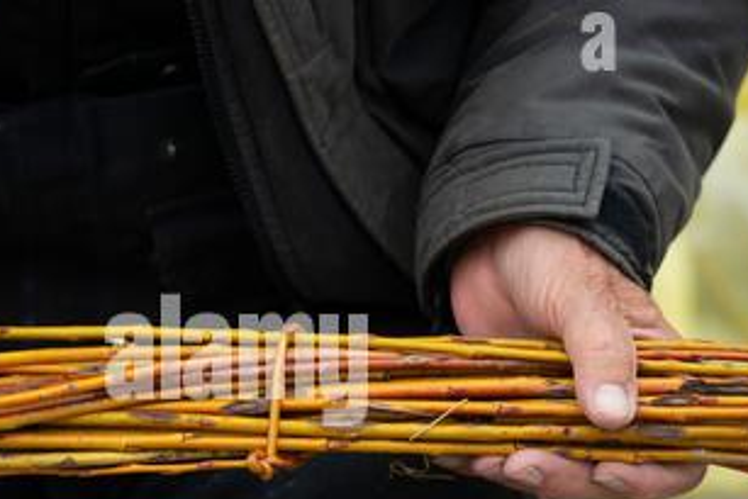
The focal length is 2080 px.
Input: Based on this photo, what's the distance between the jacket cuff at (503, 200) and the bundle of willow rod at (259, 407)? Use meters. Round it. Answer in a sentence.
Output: My estimate is 0.2 m.
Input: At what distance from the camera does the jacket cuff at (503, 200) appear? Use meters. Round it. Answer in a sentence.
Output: The depth is 1.2 m.
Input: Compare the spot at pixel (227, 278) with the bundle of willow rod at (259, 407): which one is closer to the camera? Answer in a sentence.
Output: Pretty sure it's the bundle of willow rod at (259, 407).
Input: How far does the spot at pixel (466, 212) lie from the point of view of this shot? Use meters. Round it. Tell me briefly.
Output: 1.2 m from the camera.
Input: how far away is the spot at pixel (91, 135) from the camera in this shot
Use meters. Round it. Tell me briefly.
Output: 1.3 m or so.
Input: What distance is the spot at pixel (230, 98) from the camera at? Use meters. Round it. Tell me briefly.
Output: Close to 1.3 m.
